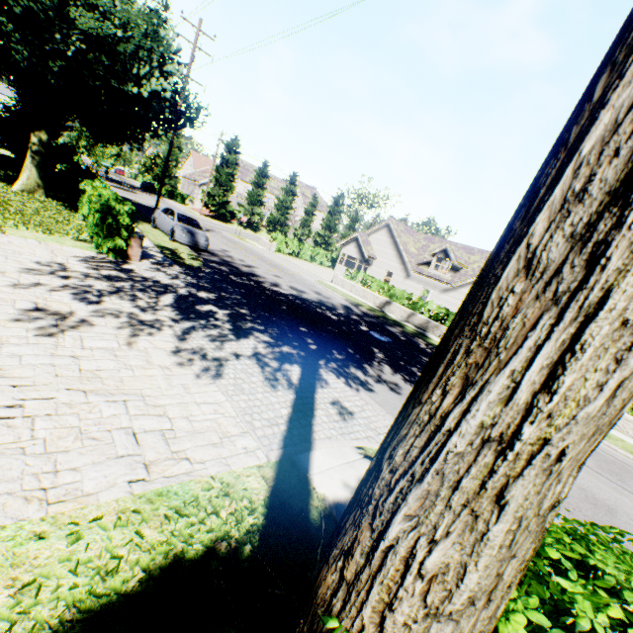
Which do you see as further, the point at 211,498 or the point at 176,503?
the point at 211,498

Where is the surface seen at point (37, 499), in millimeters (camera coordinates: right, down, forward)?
(-2516, 1652, 2850)

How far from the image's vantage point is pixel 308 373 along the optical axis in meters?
7.44

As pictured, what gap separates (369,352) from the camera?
1105 centimetres

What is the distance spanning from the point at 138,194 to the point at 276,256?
86.5 ft

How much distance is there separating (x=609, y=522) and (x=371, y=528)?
26.6 ft

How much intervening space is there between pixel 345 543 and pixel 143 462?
3362 mm

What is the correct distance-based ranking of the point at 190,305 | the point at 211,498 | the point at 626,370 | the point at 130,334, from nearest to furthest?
the point at 626,370 → the point at 211,498 → the point at 130,334 → the point at 190,305

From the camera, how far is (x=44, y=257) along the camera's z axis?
27.8ft

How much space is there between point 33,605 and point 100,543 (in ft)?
1.74

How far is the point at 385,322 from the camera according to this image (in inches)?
706

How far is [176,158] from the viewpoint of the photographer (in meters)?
68.8

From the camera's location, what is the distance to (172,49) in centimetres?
1341

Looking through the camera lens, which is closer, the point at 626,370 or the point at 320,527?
the point at 626,370

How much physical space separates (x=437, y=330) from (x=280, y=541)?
17846 mm

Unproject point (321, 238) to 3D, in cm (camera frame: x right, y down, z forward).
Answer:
(107, -1529, 6234)

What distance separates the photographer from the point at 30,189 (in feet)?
51.6

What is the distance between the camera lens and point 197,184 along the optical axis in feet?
198

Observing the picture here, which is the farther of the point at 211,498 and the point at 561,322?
the point at 211,498

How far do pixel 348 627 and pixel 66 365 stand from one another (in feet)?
17.5

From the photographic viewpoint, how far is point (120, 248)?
1051 cm

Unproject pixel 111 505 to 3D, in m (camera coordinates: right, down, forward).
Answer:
(-1.97, 1.82, 3.04)

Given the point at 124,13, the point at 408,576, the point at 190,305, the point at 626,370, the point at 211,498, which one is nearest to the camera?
the point at 626,370
